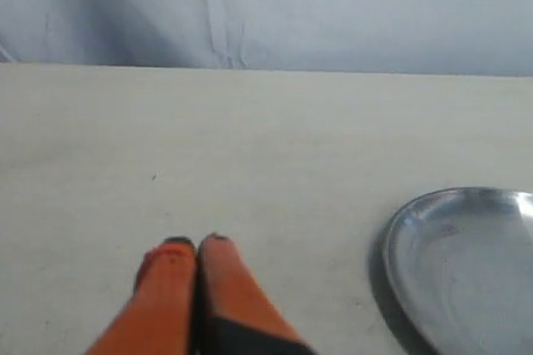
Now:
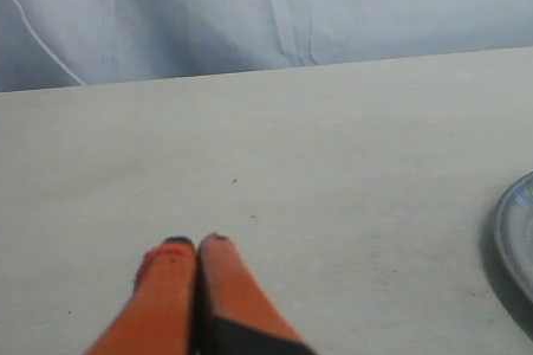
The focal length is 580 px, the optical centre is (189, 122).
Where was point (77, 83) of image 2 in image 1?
[6, 59]
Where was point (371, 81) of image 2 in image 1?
[293, 91]
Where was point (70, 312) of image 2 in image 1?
out of view
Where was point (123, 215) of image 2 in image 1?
[39, 202]
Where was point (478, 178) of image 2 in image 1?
[375, 195]
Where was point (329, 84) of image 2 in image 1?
[253, 90]
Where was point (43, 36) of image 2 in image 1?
out of view
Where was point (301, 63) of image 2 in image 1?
[230, 65]
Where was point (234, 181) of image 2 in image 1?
[153, 178]
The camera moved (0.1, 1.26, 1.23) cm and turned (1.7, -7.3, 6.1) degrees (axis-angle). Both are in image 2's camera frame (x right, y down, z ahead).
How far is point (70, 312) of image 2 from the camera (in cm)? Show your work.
In image 1: out of view, so can't triangulate
Estimated depth: about 37.3 cm
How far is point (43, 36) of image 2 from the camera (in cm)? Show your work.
In image 1: out of view, so can't triangulate
Estimated depth: about 77.5 cm
